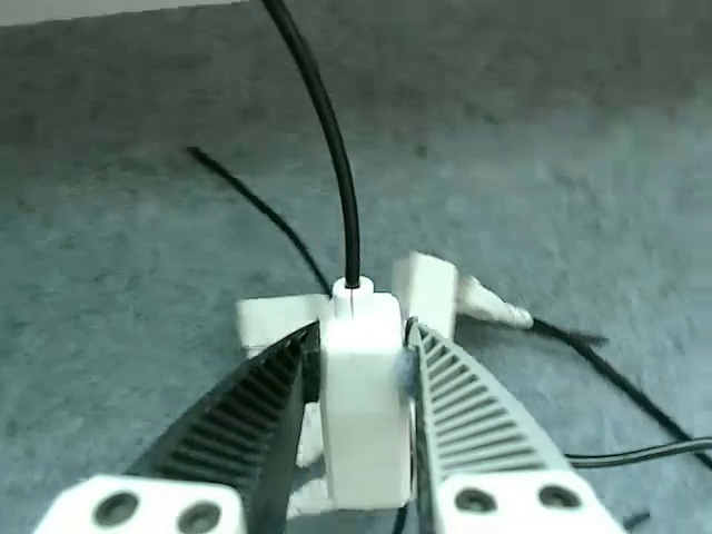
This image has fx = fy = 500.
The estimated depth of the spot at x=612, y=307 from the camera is 26.6 cm.
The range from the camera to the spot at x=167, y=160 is 25.6 cm.
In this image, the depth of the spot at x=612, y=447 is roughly 24.5 cm.
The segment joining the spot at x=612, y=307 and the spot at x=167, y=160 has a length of 24.3 cm.
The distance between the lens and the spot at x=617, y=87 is 30.5 cm.
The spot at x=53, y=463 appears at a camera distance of 20.9 cm.
